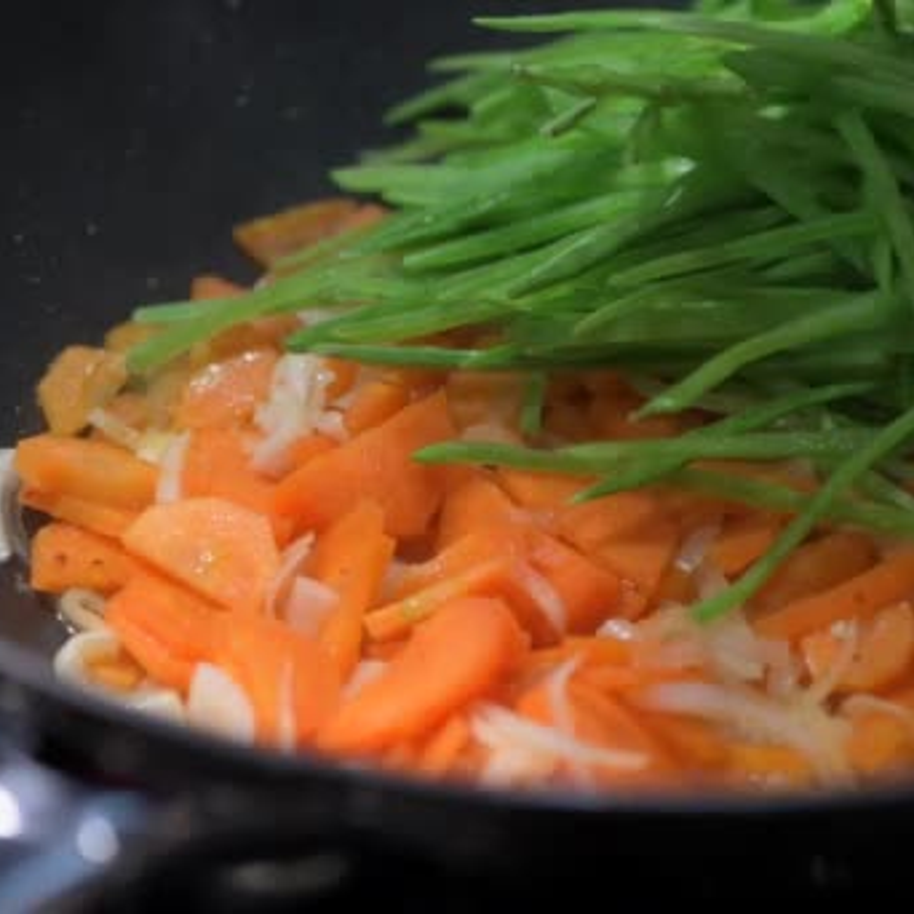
* **the julienned carrot near column 428, row 677 actual length:** 3.4 cm
* **the green vegetable strip near column 904, row 249 depth estimate:** 42.0 cm
* **camera range to the carrot batons pile near column 605, row 586:** 41.4 cm
